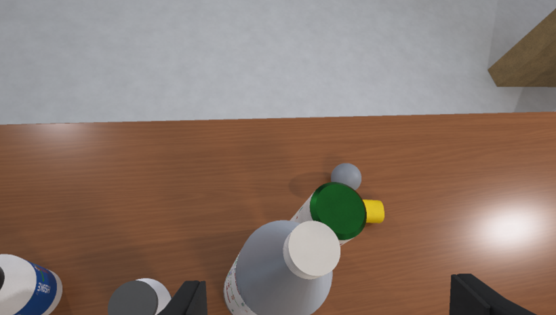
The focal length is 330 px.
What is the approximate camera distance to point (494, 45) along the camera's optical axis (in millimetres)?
2077

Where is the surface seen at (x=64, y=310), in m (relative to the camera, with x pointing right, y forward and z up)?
(-0.207, 0.323, -0.148)

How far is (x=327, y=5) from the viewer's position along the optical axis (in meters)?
1.90

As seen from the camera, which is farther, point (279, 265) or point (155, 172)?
point (155, 172)

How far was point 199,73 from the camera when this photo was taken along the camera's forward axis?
147.3cm

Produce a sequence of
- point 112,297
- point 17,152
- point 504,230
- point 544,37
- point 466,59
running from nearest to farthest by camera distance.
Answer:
point 112,297 < point 17,152 < point 504,230 < point 544,37 < point 466,59

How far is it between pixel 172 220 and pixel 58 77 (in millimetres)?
1255

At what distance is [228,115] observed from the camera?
140.6 cm

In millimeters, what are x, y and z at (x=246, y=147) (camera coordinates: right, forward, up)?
(-43, 448, 13)

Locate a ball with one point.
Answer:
[346, 175]

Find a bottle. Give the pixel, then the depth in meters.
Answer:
(271, 277), 0.206 meters

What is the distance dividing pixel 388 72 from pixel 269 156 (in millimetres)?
1496

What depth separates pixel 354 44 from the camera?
1.79 metres

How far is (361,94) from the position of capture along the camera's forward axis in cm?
162.9

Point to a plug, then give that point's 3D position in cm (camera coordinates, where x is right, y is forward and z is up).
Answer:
(374, 211), at (12.3, 41.9, -6.8)

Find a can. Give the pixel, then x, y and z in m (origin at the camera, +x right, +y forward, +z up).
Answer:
[335,210], at (0.049, 0.285, -0.046)

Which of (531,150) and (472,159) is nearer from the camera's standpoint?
(472,159)

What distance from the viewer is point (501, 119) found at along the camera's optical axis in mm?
586

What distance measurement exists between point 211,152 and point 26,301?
236mm

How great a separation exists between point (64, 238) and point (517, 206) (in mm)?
612

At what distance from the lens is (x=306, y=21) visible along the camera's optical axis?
1.79 m
